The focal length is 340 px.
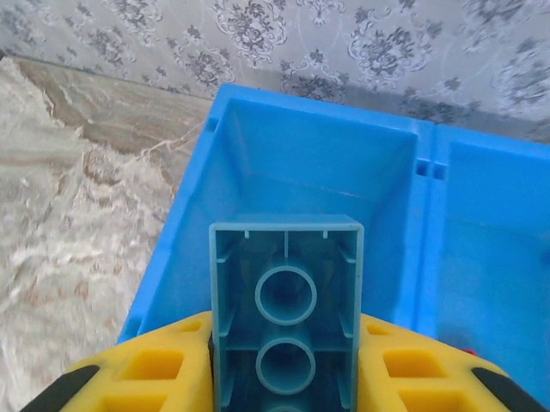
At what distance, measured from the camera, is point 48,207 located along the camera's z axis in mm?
332

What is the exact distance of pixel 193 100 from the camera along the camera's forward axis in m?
0.38

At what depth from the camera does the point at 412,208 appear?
20.3 centimetres

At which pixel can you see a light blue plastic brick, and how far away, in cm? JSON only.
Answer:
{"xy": [287, 299], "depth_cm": 8.3}

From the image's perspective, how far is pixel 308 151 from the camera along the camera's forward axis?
0.27 meters

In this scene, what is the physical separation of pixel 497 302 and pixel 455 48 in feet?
0.69

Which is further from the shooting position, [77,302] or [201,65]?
[201,65]

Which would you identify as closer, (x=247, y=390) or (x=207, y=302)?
(x=247, y=390)

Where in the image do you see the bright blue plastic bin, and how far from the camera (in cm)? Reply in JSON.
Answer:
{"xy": [317, 163], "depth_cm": 28.3}

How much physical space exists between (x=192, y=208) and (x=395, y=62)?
0.20 metres

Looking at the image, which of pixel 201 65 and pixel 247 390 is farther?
pixel 201 65

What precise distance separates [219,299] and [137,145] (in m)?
0.33

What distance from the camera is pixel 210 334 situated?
0.251 feet

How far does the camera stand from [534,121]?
287mm

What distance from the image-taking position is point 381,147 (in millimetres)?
240

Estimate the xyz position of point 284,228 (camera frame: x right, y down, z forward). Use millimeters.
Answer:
(1, 5, 72)

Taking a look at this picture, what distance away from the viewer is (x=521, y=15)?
8.48 inches

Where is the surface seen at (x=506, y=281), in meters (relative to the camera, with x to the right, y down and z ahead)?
(0.198, 0.065, 0.291)

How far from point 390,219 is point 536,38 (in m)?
0.16
